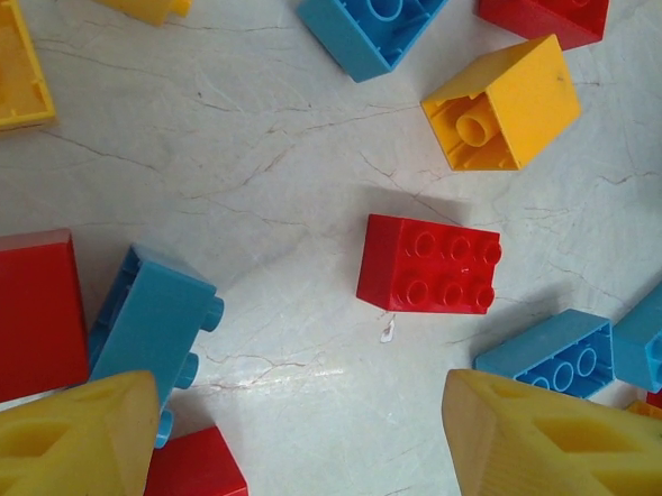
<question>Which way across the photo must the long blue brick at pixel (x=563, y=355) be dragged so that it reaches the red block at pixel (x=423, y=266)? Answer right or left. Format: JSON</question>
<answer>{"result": "left"}</answer>
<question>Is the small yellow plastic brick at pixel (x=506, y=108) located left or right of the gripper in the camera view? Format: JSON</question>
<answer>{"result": "right"}</answer>
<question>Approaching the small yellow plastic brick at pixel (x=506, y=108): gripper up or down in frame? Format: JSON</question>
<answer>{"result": "up"}</answer>
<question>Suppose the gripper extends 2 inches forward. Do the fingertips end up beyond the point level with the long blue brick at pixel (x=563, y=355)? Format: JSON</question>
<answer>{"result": false}</answer>
